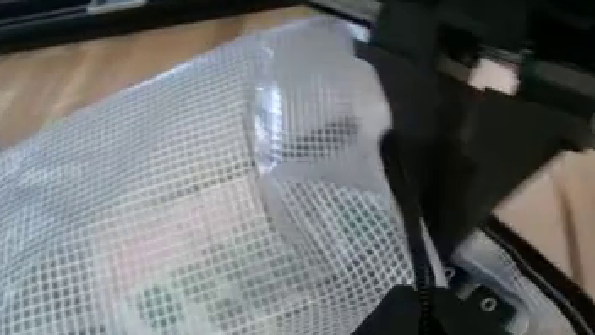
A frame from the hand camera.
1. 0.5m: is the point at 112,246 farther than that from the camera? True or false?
false
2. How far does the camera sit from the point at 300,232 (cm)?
The point at 300,232 sits about 19.1cm away.
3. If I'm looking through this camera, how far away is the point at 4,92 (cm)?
About 45.2cm.
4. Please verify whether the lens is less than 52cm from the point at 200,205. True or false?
true
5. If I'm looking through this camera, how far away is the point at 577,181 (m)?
The camera is 0.240m from the point at 577,181.
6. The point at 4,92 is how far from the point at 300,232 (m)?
Roughly 0.350m in a straight line.
